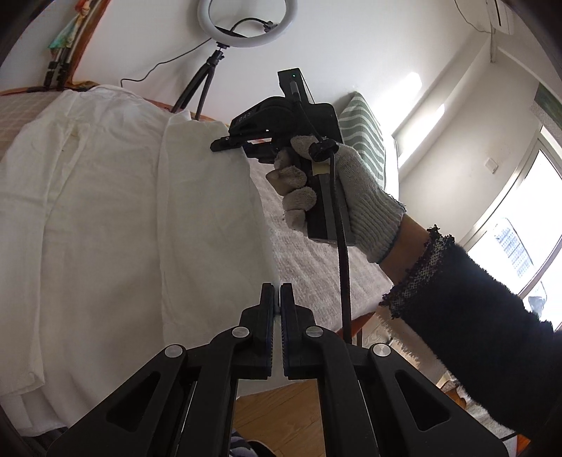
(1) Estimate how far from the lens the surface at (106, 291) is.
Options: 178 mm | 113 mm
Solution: 113 mm
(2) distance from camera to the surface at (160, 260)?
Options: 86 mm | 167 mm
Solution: 167 mm
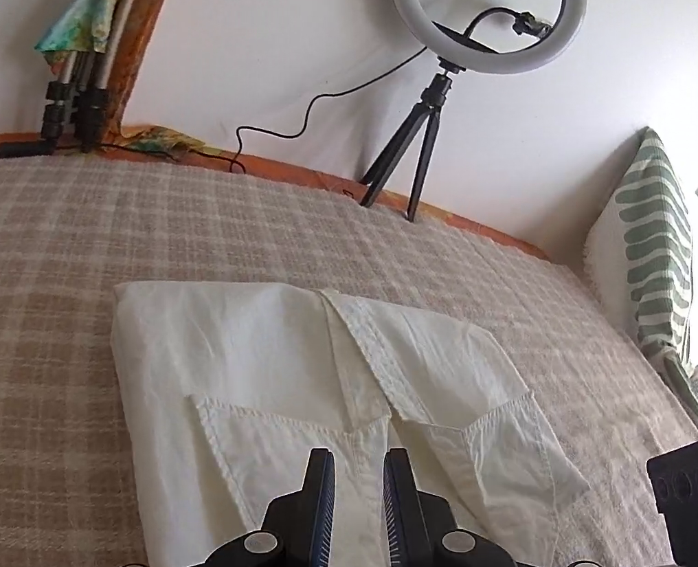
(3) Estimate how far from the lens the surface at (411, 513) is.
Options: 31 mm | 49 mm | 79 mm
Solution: 79 mm
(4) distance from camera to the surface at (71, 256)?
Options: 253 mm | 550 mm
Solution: 253 mm
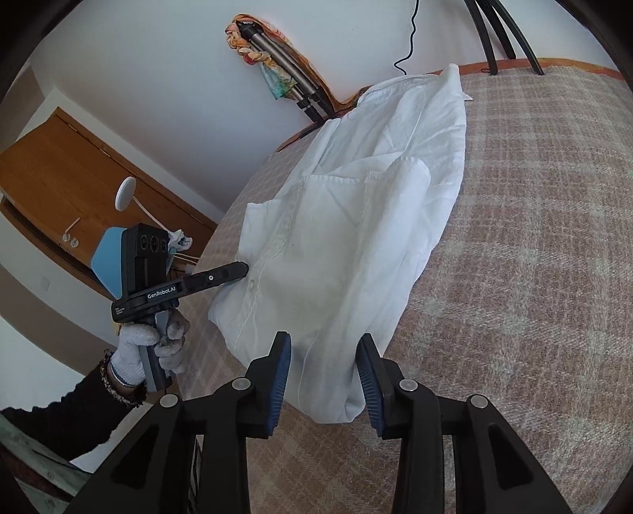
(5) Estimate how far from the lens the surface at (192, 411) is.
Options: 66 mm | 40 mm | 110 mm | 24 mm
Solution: 66 mm
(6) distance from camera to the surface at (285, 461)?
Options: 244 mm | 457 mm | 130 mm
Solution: 130 mm
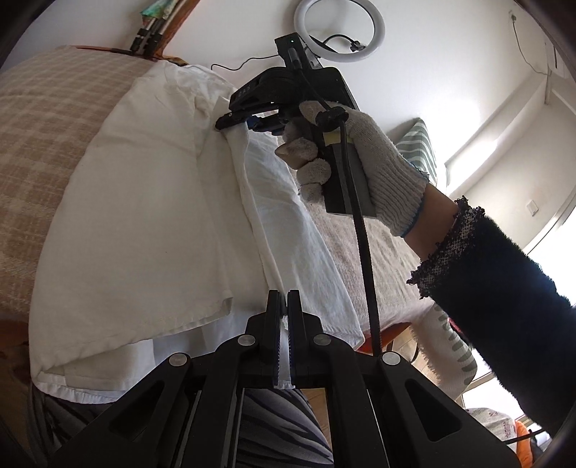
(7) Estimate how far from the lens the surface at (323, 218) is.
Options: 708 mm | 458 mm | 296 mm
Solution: 296 mm
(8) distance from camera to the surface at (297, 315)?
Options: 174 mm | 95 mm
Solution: 95 mm
